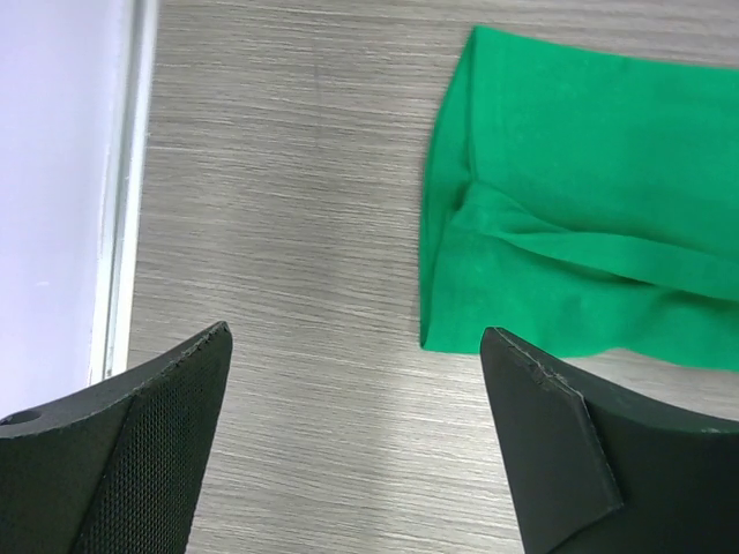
Depth reading at the spot at pixel 456,447?
(a) 30 centimetres
(b) 21 centimetres
a
Say the depth of the spot at pixel 558,319.
(a) 46 centimetres
(b) 76 centimetres
(c) 28 centimetres
c
Give the range difference of the spot at pixel 118,186 relative to the spot at pixel 590,90.
(a) 5 centimetres
(b) 3 centimetres
a
What's the range from the camera to the spot at pixel 611,165?
(a) 28 centimetres
(b) 18 centimetres
(c) 12 centimetres
a
Estimate the distance between the camera and the spot at pixel 499,171.
(a) 59 centimetres
(b) 28 centimetres
b
How far is the spot at pixel 558,319 located from the spot at pixel 590,90?
(a) 8 centimetres
(b) 14 centimetres
b
For the log: distance between the spot at pixel 611,165 and the spot at pixel 499,171?
(a) 7 centimetres
(b) 13 centimetres
(c) 2 centimetres
(d) 4 centimetres
a
